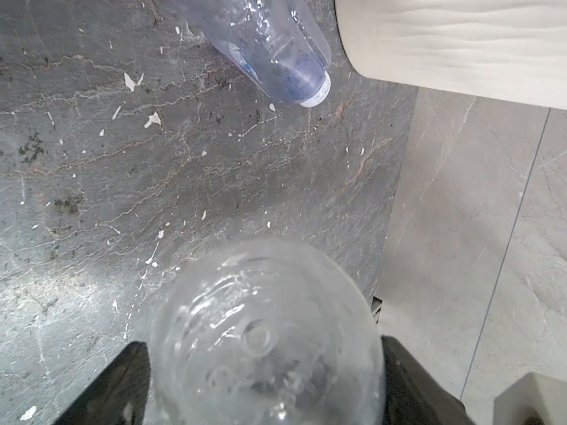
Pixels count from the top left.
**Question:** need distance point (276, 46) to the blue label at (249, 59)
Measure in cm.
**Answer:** ~1.7 cm.

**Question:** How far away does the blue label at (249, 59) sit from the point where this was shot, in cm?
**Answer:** ~18.0 cm.

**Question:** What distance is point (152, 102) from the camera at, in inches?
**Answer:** ~7.1 in.

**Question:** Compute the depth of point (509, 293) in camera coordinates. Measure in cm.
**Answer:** ~59.1 cm.

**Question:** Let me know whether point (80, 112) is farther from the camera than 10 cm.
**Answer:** Yes.

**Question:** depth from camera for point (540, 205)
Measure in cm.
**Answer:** ~54.1 cm.

